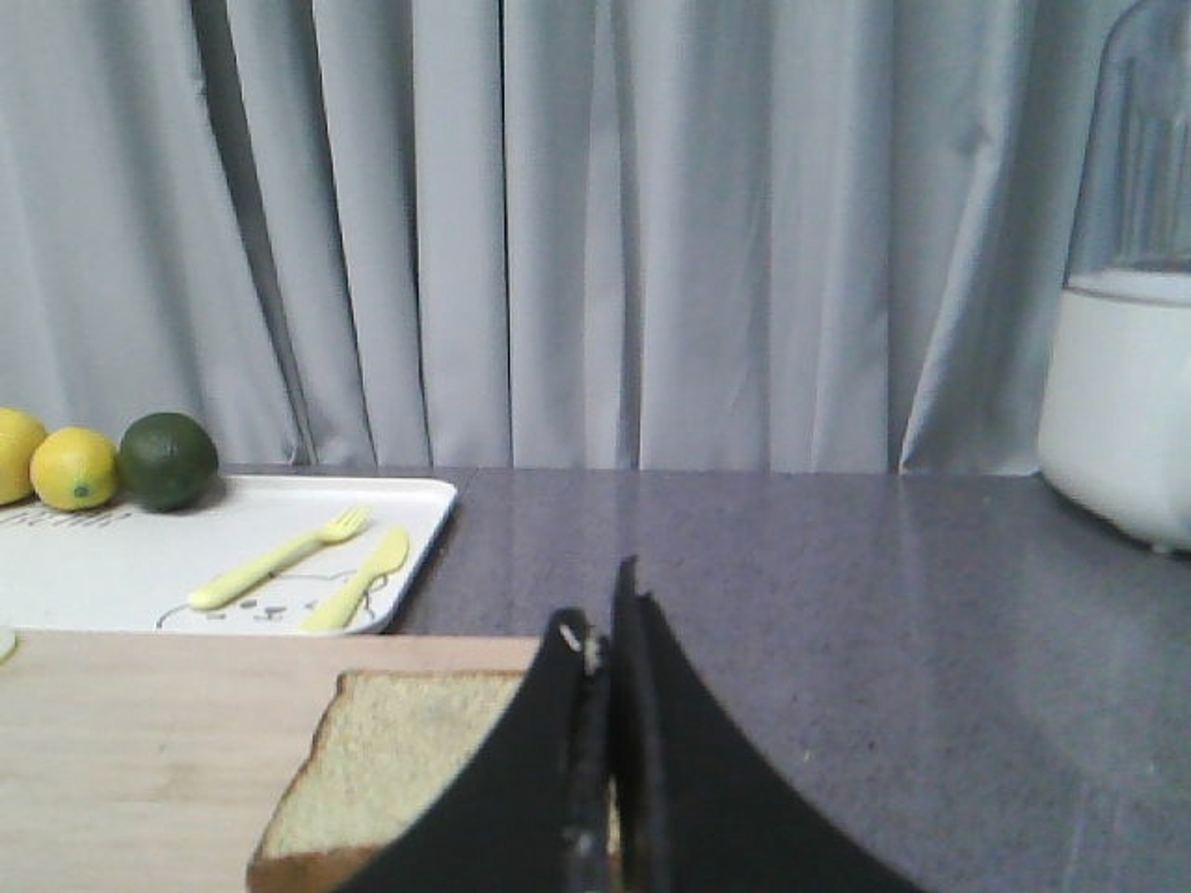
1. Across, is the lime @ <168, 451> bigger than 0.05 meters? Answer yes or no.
yes
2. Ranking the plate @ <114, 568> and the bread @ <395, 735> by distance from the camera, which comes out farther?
plate
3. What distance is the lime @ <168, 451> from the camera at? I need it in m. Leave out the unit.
0.654
